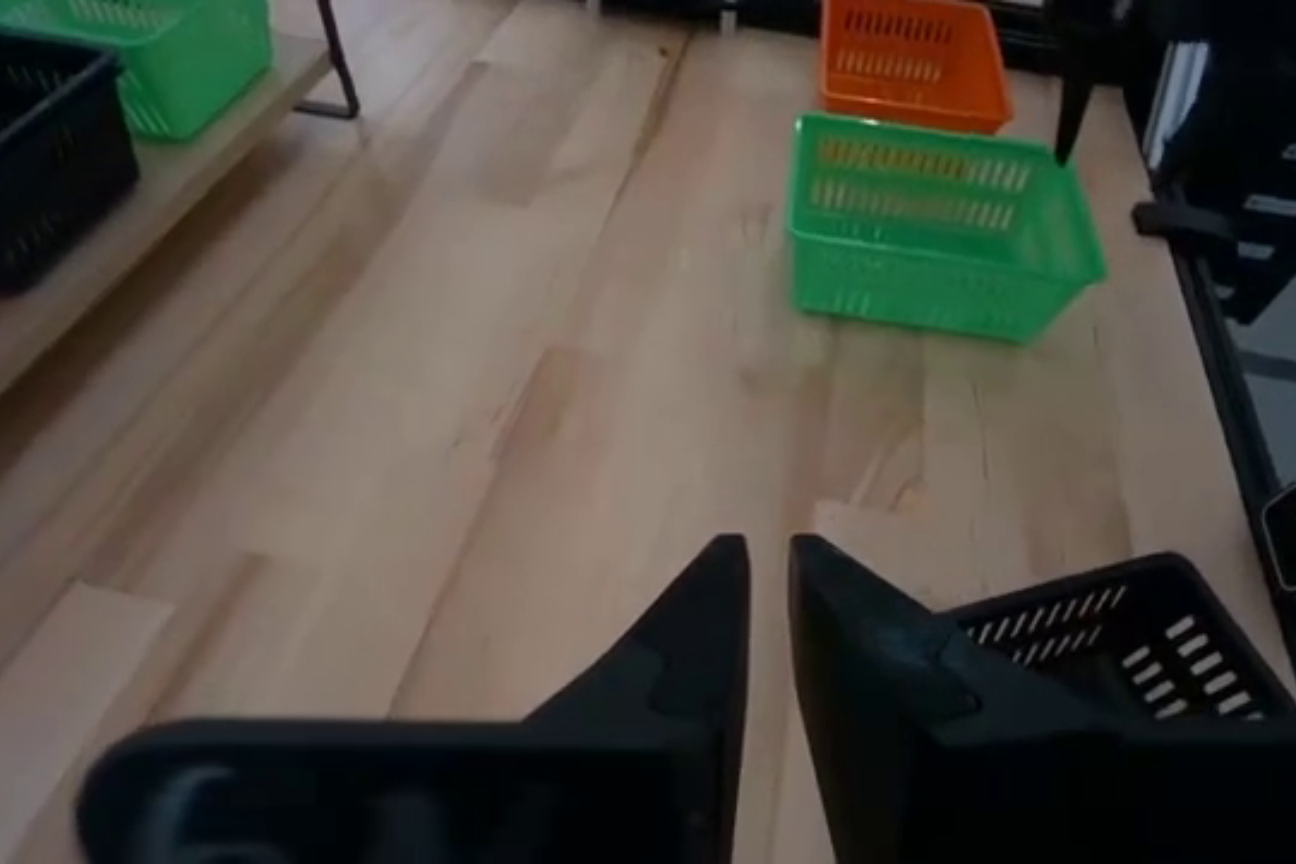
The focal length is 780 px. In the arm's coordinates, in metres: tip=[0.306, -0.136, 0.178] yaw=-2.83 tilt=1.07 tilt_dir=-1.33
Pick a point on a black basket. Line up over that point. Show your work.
Black basket: at (37, 169)
Going straight down, the gripper lands: below the image
Gap right in the image: about -0.267 m
Gap up in the image: about 0.227 m
Image right, in the arm's axes = (cos(yaw), sin(yaw)) = (cos(-2.83), sin(-2.83)) = (-0.952, -0.307)
Image up, in the arm's axes = (-sin(yaw), cos(yaw)) = (0.307, -0.952)
Move = gap right * image right + gap up * image up = -0.267 * (-0.952, -0.307) + 0.227 * (0.307, -0.952) = (0.324, -0.134) m
Target = tip + move = (0.306, -0.136) + (0.324, -0.134) = (0.630, -0.270) m
Distance to move = sqrt(0.324^2 + (-0.134)^2) = 0.351 m
Lined up before the move (within 0.02 m)? 0.351 >= 0.02, so no
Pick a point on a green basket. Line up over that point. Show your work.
Green basket: at (937, 219)
Going straight down, the gripper lands: below the image
Gap right in the image: about 0.146 m
Gap up in the image: about 0.346 m
Image right, in the arm's axes = (cos(yaw), sin(yaw)) = (cos(-2.83), sin(-2.83)) = (-0.952, -0.307)
Image up, in the arm's axes = (-sin(yaw), cos(yaw)) = (0.307, -0.952)
Move = gap right * image right + gap up * image up = 0.146 * (-0.952, -0.307) + 0.346 * (0.307, -0.952) = (-0.033, -0.374) m
Target = tip + move = (0.306, -0.136) + (-0.033, -0.374) = (0.273, -0.510) m
Distance to move = sqrt((-0.033)^2 + (-0.374)^2) = 0.375 m
Lined up before the move (within 0.02 m)? 0.375 >= 0.02, so no
